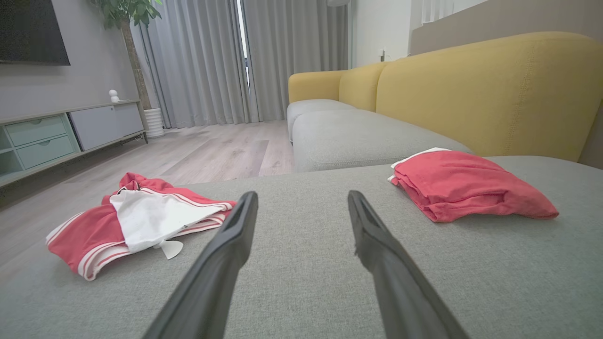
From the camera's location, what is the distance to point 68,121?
167.6cm

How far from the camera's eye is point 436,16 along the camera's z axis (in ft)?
5.235

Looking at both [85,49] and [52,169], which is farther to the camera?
[85,49]

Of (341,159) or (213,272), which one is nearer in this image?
(213,272)

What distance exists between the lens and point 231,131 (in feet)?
10.198

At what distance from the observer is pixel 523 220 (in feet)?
0.926

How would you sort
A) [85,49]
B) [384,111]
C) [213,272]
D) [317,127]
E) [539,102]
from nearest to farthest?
[213,272], [539,102], [317,127], [384,111], [85,49]

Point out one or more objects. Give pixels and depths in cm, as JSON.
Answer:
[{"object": "low cabinet", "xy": [47, 136], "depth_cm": 151.9}]

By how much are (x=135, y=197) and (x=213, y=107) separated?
12.014 ft

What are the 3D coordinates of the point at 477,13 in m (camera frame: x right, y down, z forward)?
(0.866, -0.821, 1.080)

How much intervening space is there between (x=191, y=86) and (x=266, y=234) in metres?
3.861

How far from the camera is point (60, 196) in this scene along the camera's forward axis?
1.409m

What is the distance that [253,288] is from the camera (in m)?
0.223

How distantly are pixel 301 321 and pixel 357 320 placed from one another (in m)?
0.047

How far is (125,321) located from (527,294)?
0.366 m

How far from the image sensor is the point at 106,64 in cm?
249.8

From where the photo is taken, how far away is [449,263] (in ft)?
0.768

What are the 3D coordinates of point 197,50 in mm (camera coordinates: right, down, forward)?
(-1515, -1894, 3293)
